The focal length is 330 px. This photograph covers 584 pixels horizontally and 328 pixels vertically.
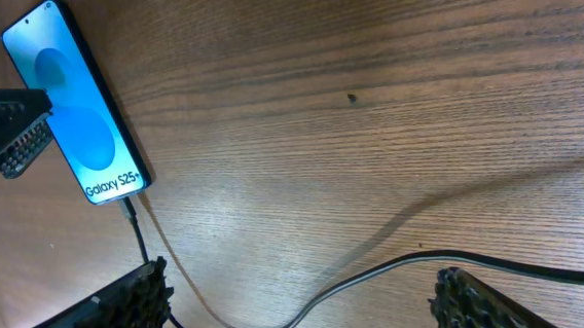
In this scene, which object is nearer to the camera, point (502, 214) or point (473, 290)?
point (473, 290)

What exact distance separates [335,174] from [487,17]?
0.340 feet

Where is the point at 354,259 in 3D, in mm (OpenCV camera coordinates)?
(39, 59, 206)

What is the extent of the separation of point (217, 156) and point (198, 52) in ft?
0.227

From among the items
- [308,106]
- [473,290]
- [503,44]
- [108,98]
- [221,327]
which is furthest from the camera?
[221,327]

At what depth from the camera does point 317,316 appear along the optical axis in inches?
9.52

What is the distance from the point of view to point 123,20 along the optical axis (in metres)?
0.232

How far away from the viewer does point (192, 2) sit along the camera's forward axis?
0.197 m

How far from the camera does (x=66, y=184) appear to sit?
0.369 m

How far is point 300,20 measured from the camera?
0.167 metres

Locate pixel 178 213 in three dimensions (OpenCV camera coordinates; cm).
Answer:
(-9.5, 4.1, 28.2)

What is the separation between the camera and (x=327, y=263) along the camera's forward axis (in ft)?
0.716

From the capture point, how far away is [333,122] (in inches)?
7.05

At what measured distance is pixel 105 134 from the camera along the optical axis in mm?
280

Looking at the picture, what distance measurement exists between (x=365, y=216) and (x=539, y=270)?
0.085m

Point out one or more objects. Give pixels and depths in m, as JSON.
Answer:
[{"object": "charger", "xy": [512, 263], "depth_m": 0.157}]

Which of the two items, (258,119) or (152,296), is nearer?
(152,296)

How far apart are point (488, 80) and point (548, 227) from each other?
0.235 ft
